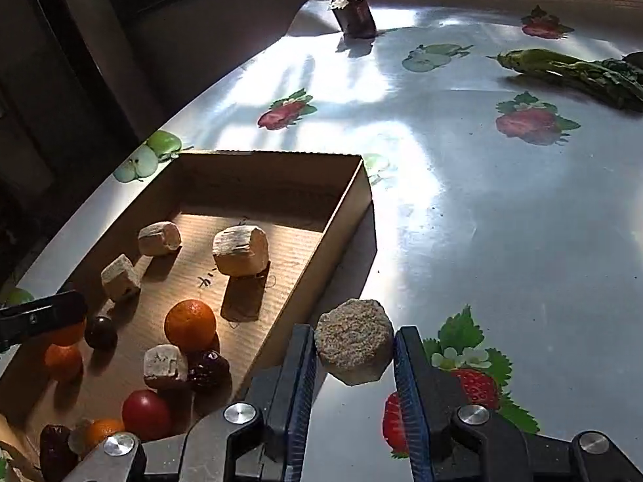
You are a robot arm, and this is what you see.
Looking at the small beige block near (x=241, y=248), how wide is it?
37 mm.
How far is the orange near (x=190, y=324) from where the picture was taken?
219 mm.
I want to know how far the orange near (x=190, y=324) is from the small beige block near (x=241, y=248).
58 mm.
